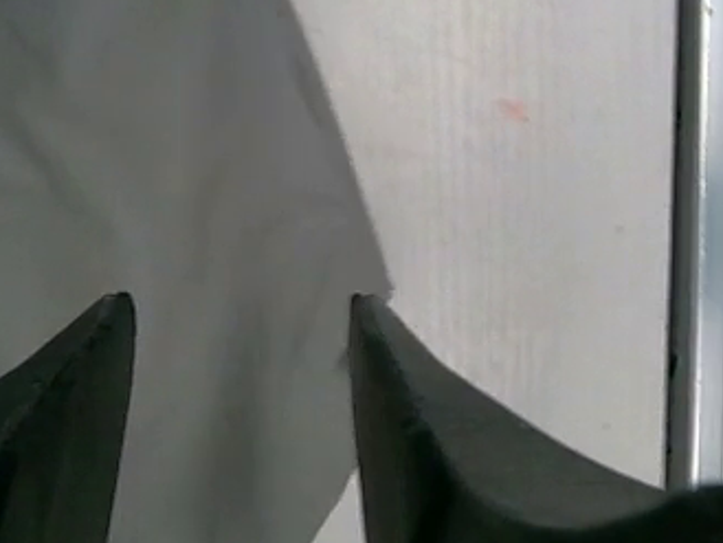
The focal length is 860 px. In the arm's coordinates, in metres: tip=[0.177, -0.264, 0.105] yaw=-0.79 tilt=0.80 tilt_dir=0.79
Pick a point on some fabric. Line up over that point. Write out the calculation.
Fabric: at (117, 124)
Where the gripper would land: (260, 236)
Offset right in the picture ~ -0.041 m
Offset up in the picture ~ 0.032 m
Picture right, in the arm's axes = (cos(yaw), sin(yaw)) = (cos(-0.79), sin(-0.79)) = (0.704, -0.710)
Picture up, in the arm's axes = (-sin(yaw), cos(yaw)) = (0.710, 0.704)
Move = offset right * picture right + offset up * picture up = -0.041 * (0.704, -0.710) + 0.032 * (0.710, 0.704) = (-0.006, 0.052) m
Target = tip + move = (0.177, -0.264) + (-0.006, 0.052) = (0.171, -0.212) m
Distance to move = sqrt((-0.006)**2 + 0.052**2) = 0.052 m
Lined up before moving (within 0.02 m)? 0.052 >= 0.02, so no
